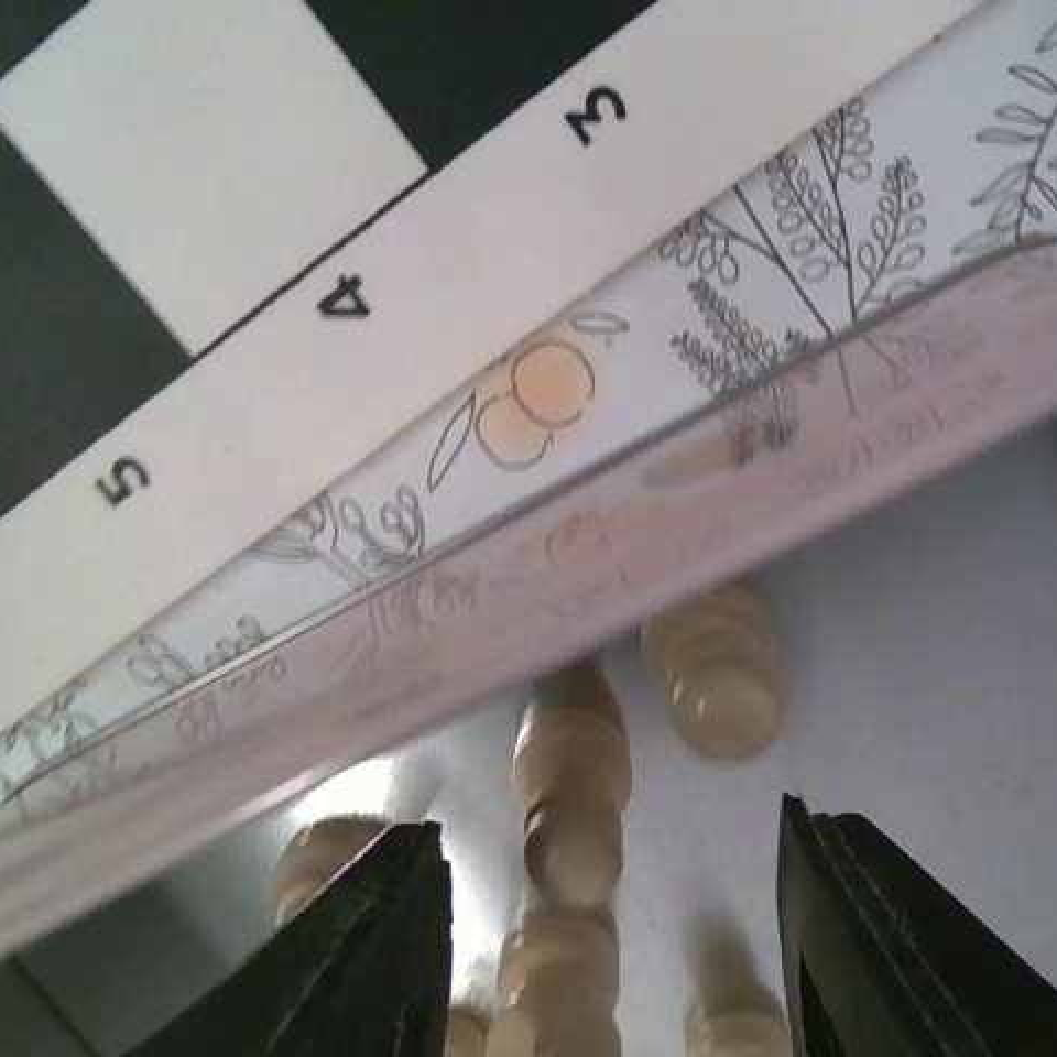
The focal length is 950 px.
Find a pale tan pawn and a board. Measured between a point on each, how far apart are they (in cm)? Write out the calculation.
Pale tan pawn: at (569, 749), depth ≈ 11.1 cm
Board: at (109, 243), depth ≈ 11.2 cm
Offset in the image plane ≈ 8.2 cm
Depth offset = 11.2 - 11.1 = 0.1 cm
Straight-line distance = √(offset in the image plane² + depth offset²) = √(8.2² + 0.1²) = 8.2 cm
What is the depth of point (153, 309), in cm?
11.5
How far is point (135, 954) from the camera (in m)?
0.135
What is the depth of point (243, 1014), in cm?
5.9
